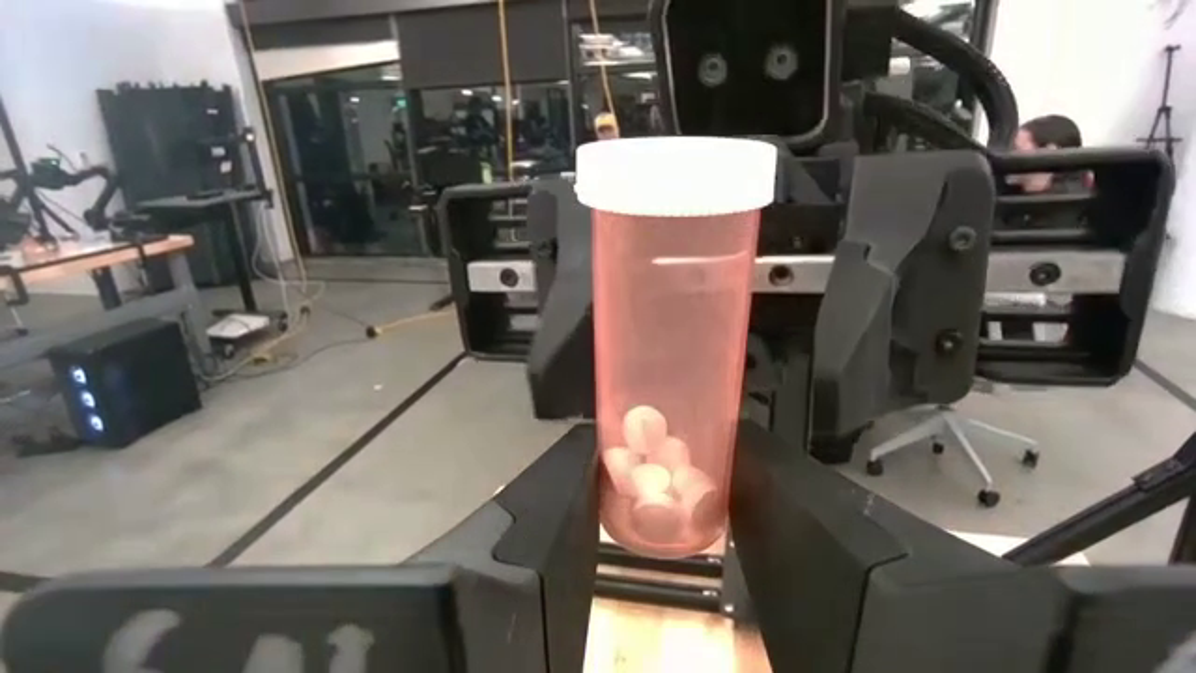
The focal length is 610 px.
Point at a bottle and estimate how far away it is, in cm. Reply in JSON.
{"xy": [668, 356], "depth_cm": 8.6}
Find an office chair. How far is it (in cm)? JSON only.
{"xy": [963, 440], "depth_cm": 255.2}
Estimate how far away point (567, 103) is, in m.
4.381
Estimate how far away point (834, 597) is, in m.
0.063
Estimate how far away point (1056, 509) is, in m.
2.178
